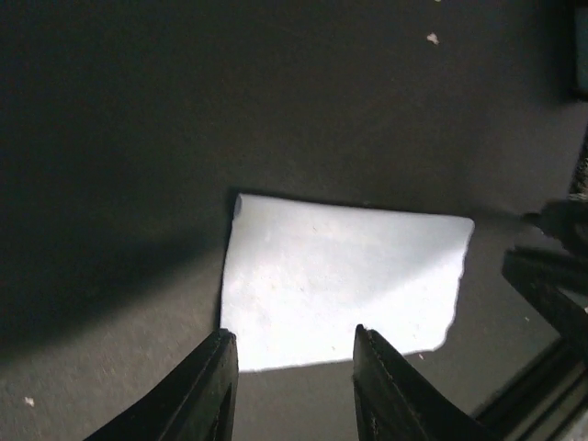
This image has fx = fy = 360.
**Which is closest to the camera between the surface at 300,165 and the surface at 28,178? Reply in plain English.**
I'd say the surface at 28,178.

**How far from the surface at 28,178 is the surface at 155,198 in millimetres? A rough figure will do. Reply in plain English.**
Just about 34 mm.

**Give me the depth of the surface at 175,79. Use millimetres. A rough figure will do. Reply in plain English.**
115 mm.

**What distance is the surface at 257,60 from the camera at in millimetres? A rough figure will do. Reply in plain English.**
The camera is 127 mm from the surface at 257,60.

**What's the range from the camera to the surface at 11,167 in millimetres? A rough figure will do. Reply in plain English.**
About 97 mm.

